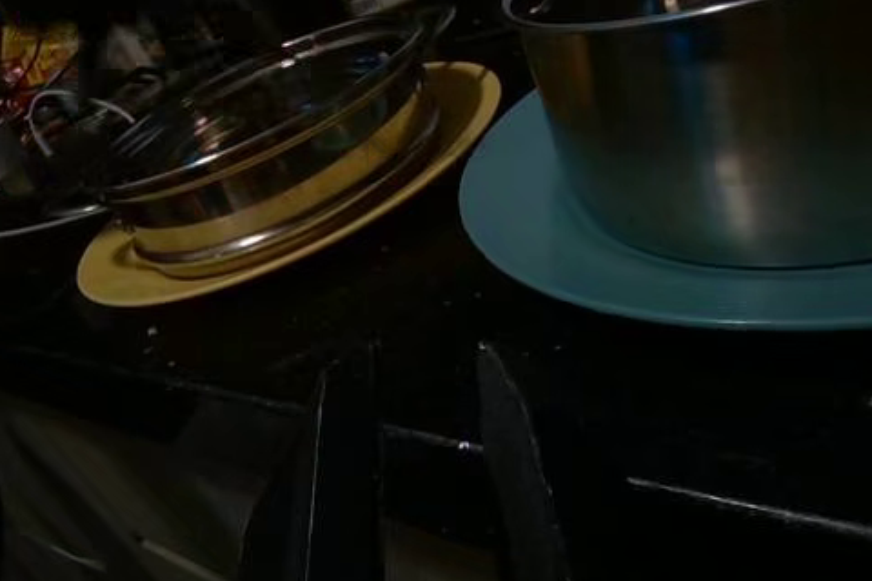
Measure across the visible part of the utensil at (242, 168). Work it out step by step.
Actual size: about 13.5 cm
Edges: (132, 228), (423, 71)
Size in the image = sqrt((423 - 132)^2 + (228 - 71)^2) = 331 px
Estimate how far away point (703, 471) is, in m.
0.140
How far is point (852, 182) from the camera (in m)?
0.149
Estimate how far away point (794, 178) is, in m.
0.154
